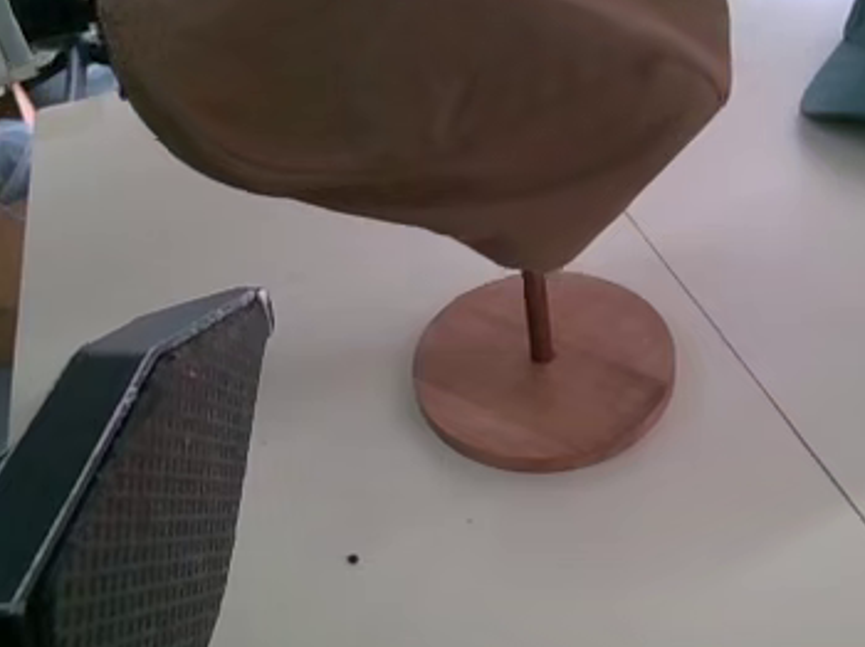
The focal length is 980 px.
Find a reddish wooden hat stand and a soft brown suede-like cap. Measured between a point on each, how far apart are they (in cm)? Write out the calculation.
Reddish wooden hat stand: pixel (540, 371), depth ≈ 51.2 cm
Soft brown suede-like cap: pixel (423, 65), depth ≈ 35.4 cm
Gap in the image plane ≈ 14.0 cm
Depth gap = 51.2 − 35.4 = 15.8 cm
Distance = √(gap in the image plane² + depth gap²) = √(14.0² + 15.8²) = 21.1 cm
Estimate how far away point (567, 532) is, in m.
0.44
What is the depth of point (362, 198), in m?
0.38
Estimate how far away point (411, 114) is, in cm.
36.0
